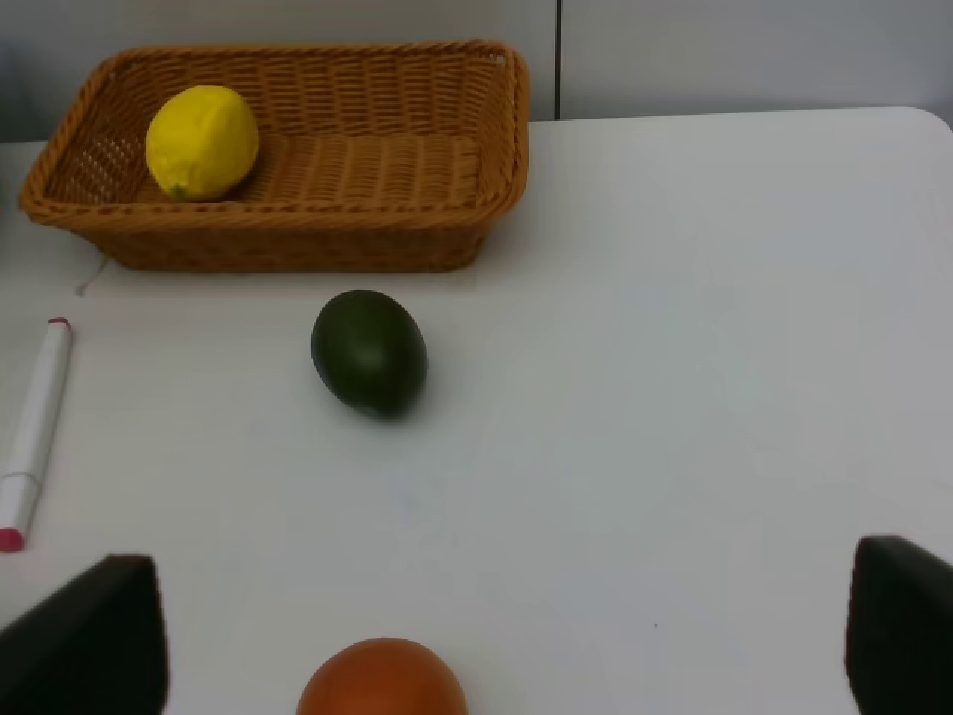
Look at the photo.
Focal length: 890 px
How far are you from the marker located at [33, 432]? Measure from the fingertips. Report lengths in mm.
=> Around 441 mm, I'd say.
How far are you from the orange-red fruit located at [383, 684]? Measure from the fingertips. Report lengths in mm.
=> Around 235 mm, I'd say.
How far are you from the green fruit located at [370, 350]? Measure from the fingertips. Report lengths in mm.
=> Around 346 mm, I'd say.
